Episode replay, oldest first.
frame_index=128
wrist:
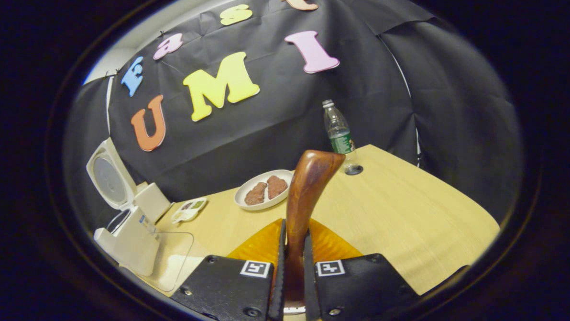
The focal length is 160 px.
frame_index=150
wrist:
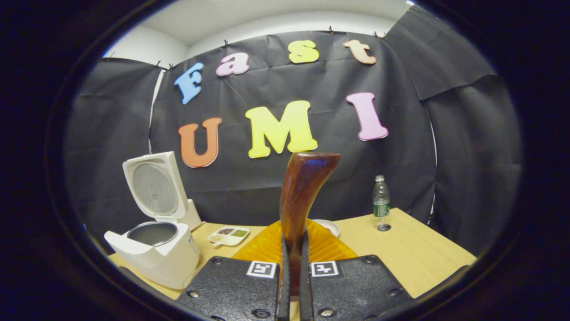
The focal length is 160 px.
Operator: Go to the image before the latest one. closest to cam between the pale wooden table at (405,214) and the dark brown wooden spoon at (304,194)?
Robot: The dark brown wooden spoon is closest.
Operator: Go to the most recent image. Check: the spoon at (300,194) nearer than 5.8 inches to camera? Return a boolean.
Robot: true
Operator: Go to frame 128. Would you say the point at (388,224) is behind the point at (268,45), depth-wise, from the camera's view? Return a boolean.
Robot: false
